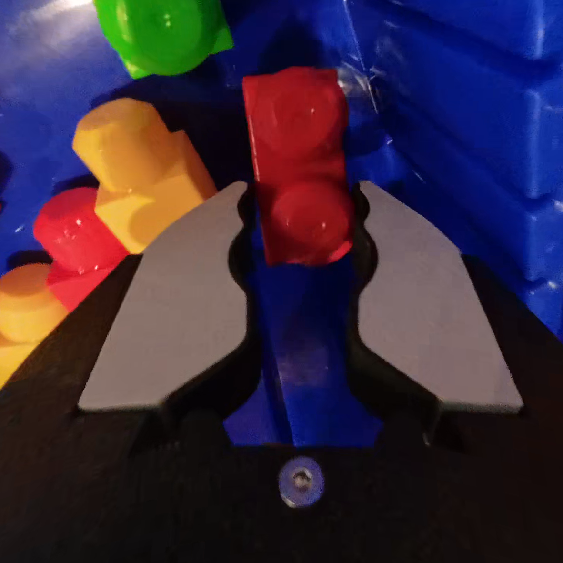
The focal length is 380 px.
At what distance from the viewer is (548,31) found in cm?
4.9

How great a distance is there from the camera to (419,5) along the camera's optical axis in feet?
0.246

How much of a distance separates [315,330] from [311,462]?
10.7 centimetres

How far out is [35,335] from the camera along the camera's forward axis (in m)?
0.161

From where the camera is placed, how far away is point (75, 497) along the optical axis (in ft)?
0.180

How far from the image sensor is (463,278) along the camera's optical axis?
0.084 metres

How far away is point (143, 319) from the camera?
0.080m

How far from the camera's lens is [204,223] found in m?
0.104

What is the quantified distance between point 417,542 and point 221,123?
0.439 ft

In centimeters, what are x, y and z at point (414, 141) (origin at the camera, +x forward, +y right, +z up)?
(13.0, 4.9, 5.2)

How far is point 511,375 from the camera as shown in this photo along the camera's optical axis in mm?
67

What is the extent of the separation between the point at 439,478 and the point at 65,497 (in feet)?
0.160

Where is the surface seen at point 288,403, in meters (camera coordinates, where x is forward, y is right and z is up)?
(0.152, 0.004, -0.042)

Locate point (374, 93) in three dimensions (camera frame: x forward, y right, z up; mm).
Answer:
(142, 38, 77)

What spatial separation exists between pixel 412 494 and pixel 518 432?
2.2 cm

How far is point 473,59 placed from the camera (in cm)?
6.8
